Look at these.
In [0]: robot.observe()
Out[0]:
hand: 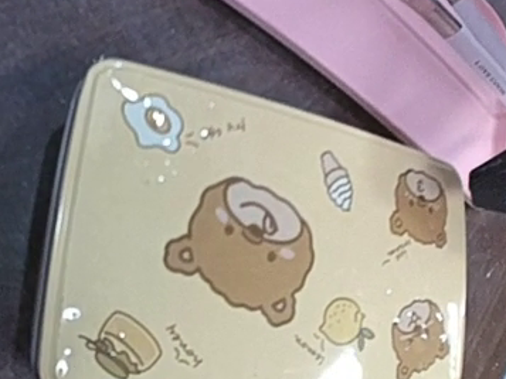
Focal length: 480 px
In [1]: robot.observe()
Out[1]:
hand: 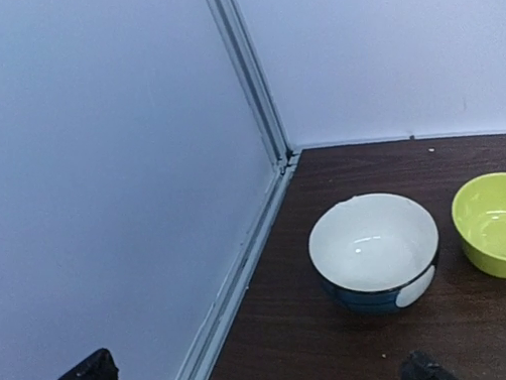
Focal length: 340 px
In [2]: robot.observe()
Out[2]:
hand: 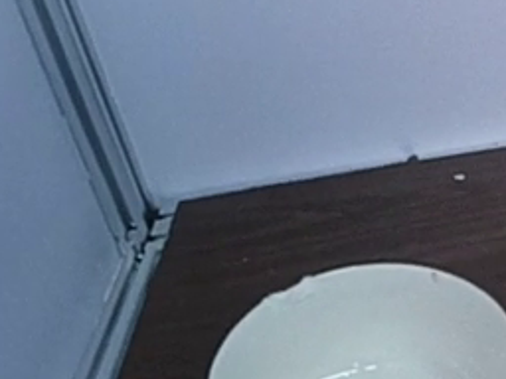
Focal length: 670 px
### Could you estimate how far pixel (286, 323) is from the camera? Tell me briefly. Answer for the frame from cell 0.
About 16.5 centimeters.

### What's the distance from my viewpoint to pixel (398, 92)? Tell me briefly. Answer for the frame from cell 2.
About 47.2 centimeters from the camera.

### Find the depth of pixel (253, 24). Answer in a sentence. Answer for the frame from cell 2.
Its depth is about 46.0 centimeters.

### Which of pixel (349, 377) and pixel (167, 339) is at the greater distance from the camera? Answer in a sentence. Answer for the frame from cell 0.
Pixel (349, 377) is the more distant one.

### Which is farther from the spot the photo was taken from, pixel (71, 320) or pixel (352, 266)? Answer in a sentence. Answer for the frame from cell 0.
It would be pixel (352, 266).

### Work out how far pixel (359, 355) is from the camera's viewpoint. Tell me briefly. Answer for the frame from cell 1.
Approximately 25.0 centimeters.

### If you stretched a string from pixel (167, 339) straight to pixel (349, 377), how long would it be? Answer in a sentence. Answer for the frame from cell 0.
It's about 7.5 centimeters.

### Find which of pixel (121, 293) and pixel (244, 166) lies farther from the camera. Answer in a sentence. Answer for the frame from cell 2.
That's pixel (244, 166).

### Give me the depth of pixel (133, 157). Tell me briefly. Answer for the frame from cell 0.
15.0 centimeters from the camera.

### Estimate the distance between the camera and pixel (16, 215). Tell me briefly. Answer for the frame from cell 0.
Looks like 17.2 centimeters.

